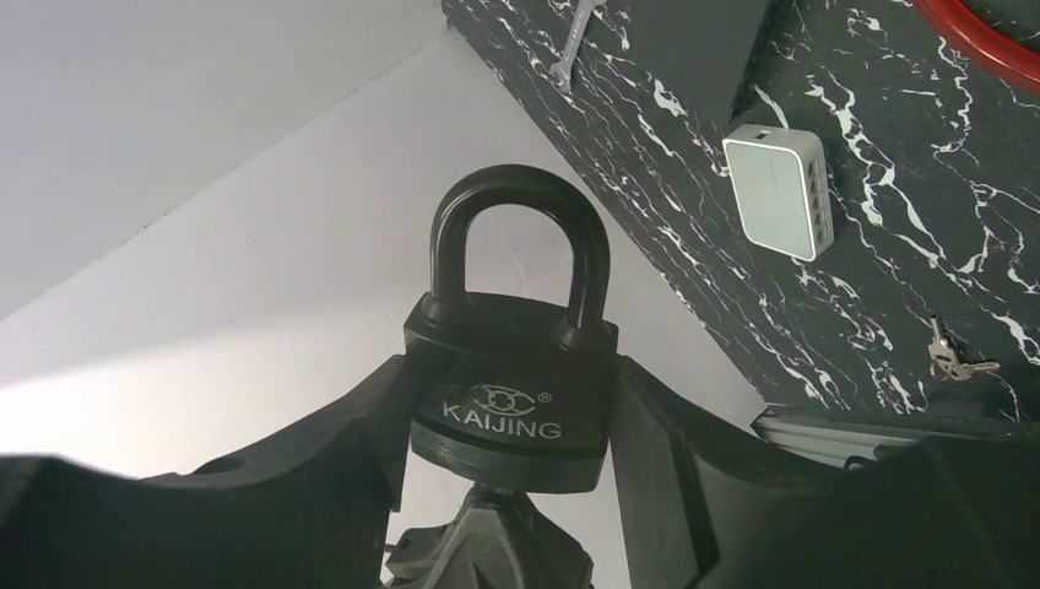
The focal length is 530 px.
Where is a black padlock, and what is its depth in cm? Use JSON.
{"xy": [510, 417], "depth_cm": 13.5}
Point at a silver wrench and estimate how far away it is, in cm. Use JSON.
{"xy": [561, 68], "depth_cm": 57.3}
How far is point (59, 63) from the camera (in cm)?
49.5
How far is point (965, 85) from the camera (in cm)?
26.9
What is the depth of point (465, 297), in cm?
14.1
